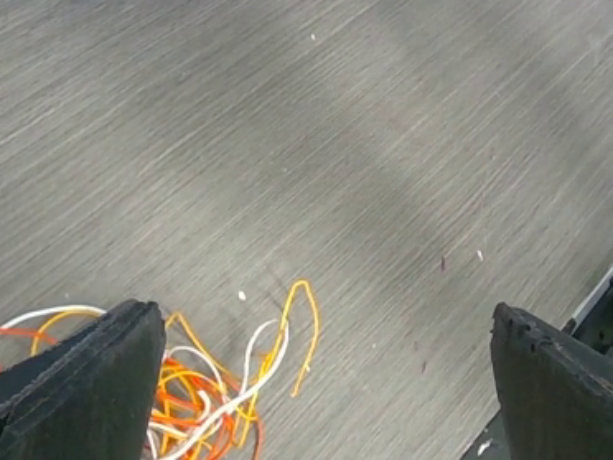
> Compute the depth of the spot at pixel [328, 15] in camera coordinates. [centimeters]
Somewhere near 42.7 centimeters.
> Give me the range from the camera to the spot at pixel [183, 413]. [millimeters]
Estimated at 354 millimeters.
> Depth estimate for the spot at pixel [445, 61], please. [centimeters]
The depth is 46.9 centimeters.
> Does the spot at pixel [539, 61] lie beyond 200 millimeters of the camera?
Yes
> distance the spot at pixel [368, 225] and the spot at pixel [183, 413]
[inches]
Looks like 6.5 inches.
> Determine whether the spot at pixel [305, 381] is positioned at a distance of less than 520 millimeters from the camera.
Yes
